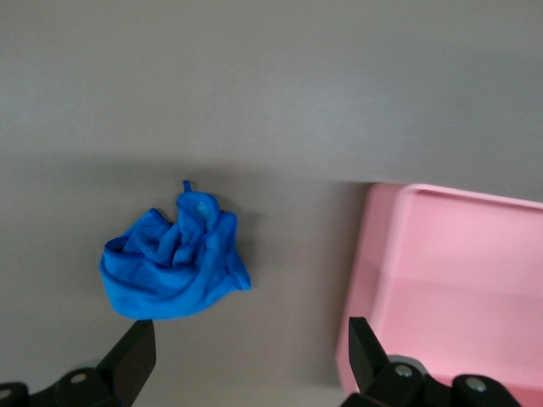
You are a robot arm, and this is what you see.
How far must you still advance to be level with the pink bin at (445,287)? (Unit: m) No need to be exact. Digits only.
Answer: 0.19
By how much, and which way, is the cloth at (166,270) off to the side of the gripper? (Unit: m) No need to be exact. Digits only. Use signs: + is left.
Answer: 0.09
Could you work out how far sideways the hand has to go to line up with the pink bin? (Unit: m) No need to be exact. Digits only. Positive means left.
Answer: -0.20
